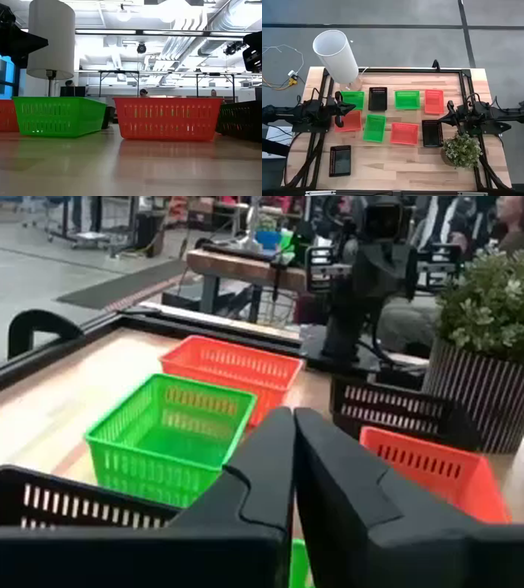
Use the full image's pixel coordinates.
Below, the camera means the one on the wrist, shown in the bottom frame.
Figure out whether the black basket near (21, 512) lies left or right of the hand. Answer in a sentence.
Relative to the gripper, the black basket near (21, 512) is on the left.
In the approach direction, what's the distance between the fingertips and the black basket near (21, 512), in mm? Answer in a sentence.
In the pointing direction, the distance still to close between the jaws and the black basket near (21, 512) is 158mm.
